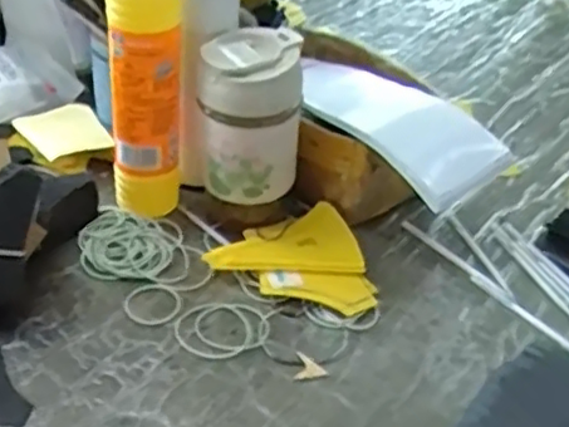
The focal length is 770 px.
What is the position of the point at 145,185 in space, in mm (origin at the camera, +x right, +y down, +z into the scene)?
(-116, -24, 635)

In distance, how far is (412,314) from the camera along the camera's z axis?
58.3 cm

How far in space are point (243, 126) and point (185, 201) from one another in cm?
12.2

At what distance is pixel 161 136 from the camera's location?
60.2 centimetres

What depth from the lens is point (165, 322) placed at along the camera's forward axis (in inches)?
22.04

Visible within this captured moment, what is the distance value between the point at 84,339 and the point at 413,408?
0.234m

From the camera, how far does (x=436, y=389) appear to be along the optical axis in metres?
0.532

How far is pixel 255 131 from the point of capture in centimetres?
58.4

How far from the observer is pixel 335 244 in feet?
2.044

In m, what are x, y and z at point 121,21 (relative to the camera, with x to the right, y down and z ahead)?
(-0.119, -0.140, 0.553)

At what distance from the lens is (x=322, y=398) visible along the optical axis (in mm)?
518

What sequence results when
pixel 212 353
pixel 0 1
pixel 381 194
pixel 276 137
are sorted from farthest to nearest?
pixel 0 1 → pixel 381 194 → pixel 276 137 → pixel 212 353

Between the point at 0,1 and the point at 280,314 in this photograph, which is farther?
the point at 0,1

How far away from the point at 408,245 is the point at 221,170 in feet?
0.570

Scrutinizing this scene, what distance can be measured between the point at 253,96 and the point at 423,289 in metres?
0.201

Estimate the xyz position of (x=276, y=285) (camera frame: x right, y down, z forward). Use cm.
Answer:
(-0.6, 5.6, 59.3)

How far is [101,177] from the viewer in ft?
2.286

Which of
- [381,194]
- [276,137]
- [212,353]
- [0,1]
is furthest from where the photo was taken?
[0,1]

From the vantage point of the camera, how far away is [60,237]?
61.6 centimetres

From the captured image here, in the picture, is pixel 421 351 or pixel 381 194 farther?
pixel 381 194

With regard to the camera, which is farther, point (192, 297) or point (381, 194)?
point (381, 194)

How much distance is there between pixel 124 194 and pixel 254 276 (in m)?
0.141

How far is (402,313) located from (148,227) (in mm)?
218
